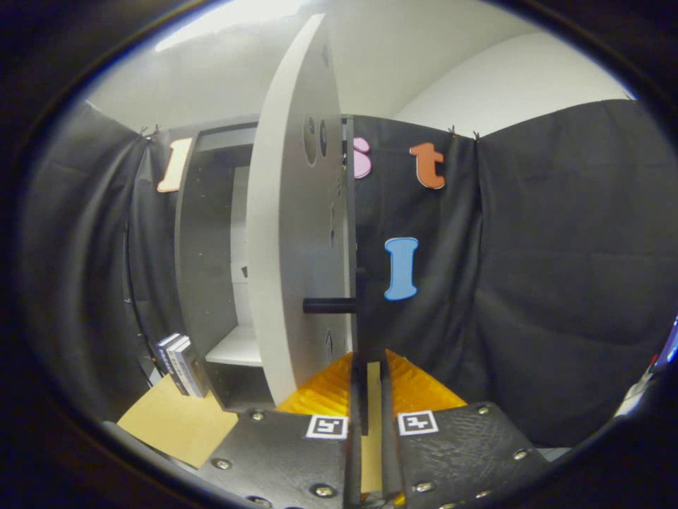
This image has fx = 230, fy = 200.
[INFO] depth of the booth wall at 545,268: 574 millimetres
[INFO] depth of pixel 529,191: 641 millimetres
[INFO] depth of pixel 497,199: 802 millimetres
